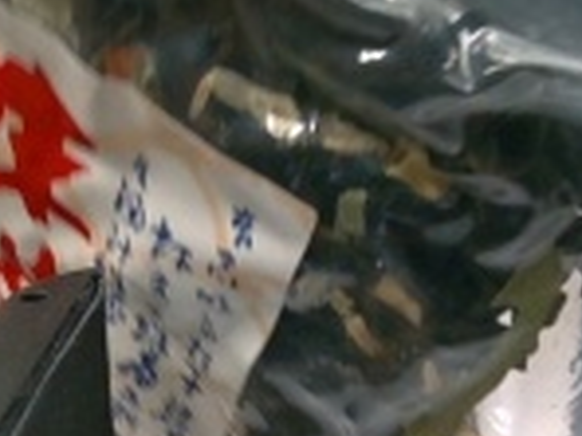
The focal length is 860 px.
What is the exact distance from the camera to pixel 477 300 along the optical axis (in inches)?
4.23

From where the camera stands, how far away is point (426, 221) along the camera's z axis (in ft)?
0.350

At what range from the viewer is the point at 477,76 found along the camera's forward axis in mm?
100

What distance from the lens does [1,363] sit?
0.259ft

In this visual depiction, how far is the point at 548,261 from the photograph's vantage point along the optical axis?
10.3 centimetres
